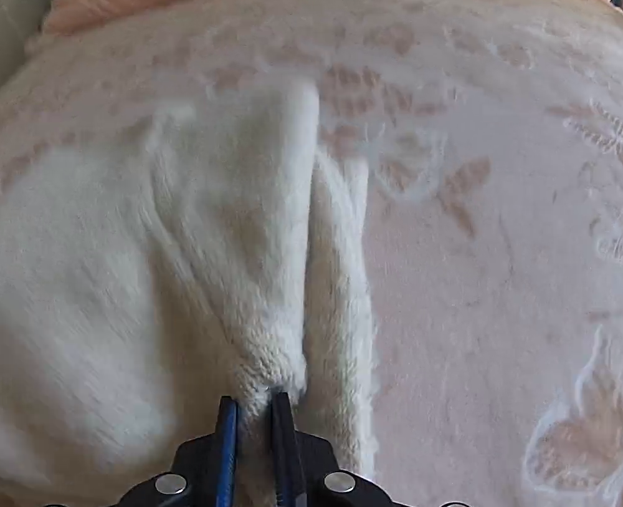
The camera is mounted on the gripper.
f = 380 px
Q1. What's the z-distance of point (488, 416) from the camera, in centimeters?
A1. Point (488, 416) sits about 15.4 centimeters away.

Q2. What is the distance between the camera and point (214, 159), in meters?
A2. About 0.184 meters from the camera.

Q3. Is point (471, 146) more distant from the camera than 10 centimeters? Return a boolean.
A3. True

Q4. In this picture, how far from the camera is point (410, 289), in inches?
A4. The camera is 7.8 inches from point (410, 289).

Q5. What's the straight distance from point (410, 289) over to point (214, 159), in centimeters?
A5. roughly 11.9 centimeters

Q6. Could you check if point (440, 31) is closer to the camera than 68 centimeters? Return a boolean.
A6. True

